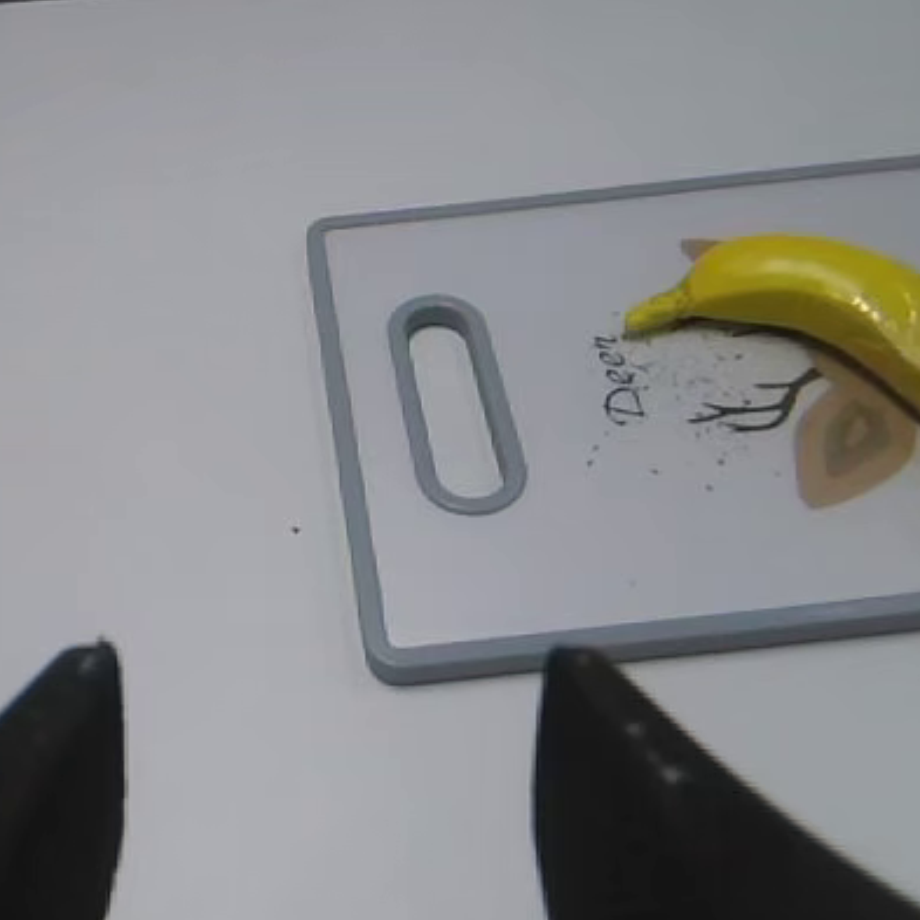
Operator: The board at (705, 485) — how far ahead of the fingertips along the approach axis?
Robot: 10.9 in
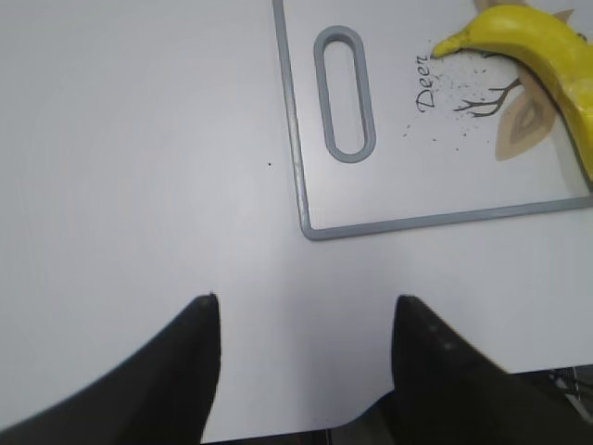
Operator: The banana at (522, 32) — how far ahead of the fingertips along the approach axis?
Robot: 10.2 in
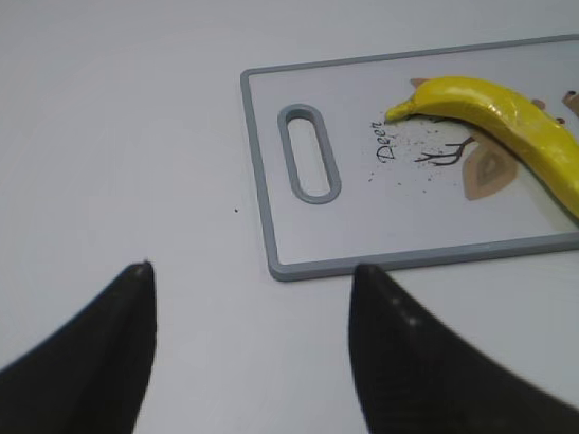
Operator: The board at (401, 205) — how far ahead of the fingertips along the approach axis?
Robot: 10.4 in
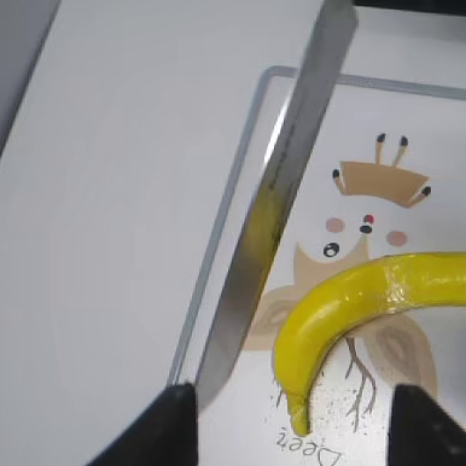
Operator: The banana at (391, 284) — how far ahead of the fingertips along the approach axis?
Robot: 9.1 in
